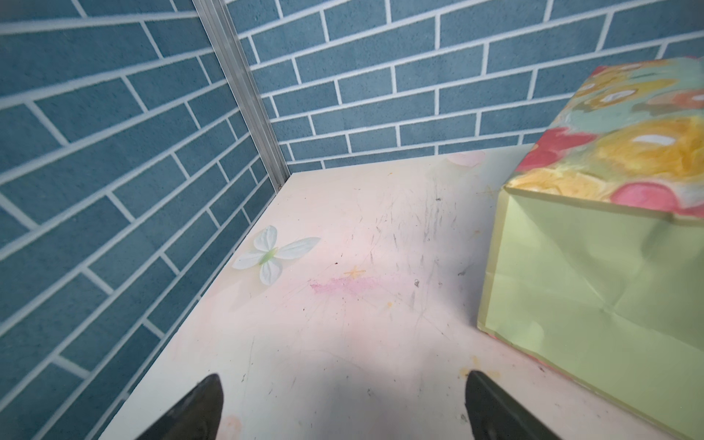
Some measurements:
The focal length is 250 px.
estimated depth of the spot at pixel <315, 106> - 44.3 cm
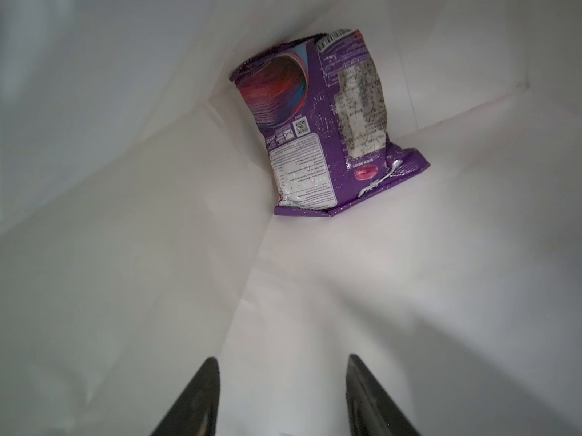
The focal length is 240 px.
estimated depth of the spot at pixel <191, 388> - 7.3 cm
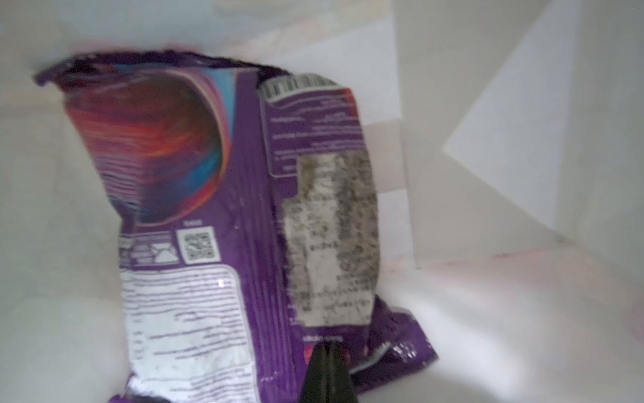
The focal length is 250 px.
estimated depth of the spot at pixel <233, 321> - 10.2 cm
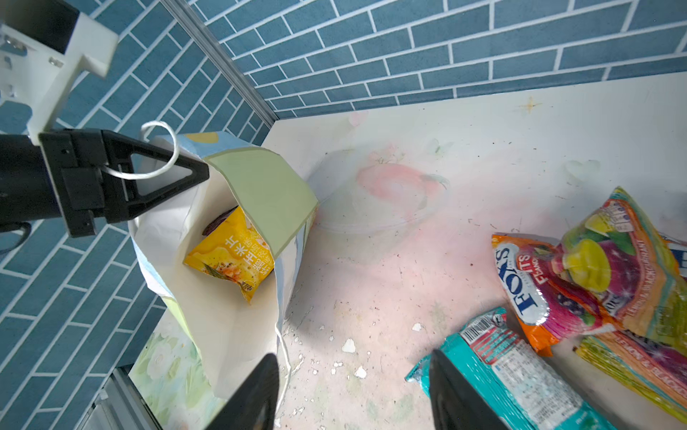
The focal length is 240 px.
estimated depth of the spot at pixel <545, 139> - 35.7 cm
